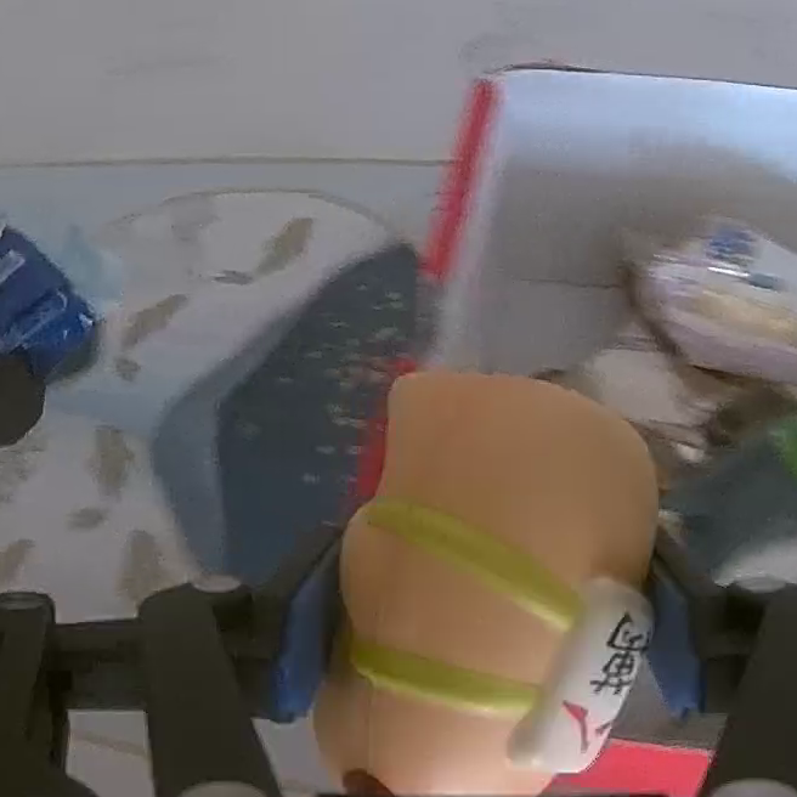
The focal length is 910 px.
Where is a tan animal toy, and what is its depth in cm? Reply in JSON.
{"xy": [496, 559], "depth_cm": 10.6}
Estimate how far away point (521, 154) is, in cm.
32.4
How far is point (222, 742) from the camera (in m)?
0.063
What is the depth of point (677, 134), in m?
0.306
